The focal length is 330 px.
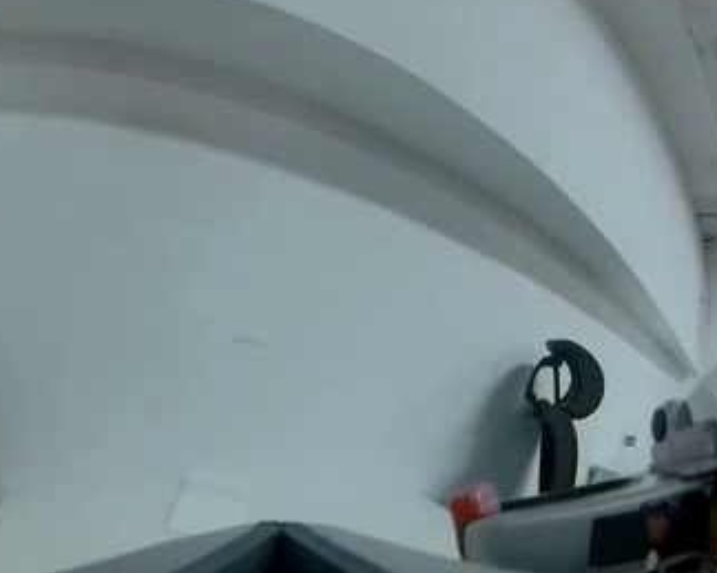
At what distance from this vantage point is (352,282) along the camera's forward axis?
1.862 feet

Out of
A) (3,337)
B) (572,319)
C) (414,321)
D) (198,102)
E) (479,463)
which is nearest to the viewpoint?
(3,337)

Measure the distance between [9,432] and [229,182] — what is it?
471mm

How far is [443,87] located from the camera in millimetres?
519

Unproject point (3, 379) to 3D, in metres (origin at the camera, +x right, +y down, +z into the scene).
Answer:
(-0.447, 0.096, 0.266)

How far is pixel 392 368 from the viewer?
603 mm

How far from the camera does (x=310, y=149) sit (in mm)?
547

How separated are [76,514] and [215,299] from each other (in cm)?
36.4

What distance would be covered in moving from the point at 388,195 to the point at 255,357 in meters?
0.373

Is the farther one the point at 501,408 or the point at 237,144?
the point at 501,408

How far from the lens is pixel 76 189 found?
0.349 m

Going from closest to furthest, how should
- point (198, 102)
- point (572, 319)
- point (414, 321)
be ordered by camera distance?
1. point (198, 102)
2. point (414, 321)
3. point (572, 319)

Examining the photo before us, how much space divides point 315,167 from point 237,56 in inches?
8.23

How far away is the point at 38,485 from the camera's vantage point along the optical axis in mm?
264

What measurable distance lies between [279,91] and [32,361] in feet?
1.814

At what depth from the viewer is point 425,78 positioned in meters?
0.499

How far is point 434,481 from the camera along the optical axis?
65.6 cm

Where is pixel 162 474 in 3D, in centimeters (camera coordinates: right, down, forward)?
(-27.2, 26.1, 36.6)

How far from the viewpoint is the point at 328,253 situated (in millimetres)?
547

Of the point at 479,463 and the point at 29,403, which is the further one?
the point at 479,463

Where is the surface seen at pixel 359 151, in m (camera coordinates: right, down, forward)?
(0.007, -0.240, 0.600)

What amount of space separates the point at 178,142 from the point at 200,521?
55.8cm

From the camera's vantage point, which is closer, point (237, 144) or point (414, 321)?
point (237, 144)
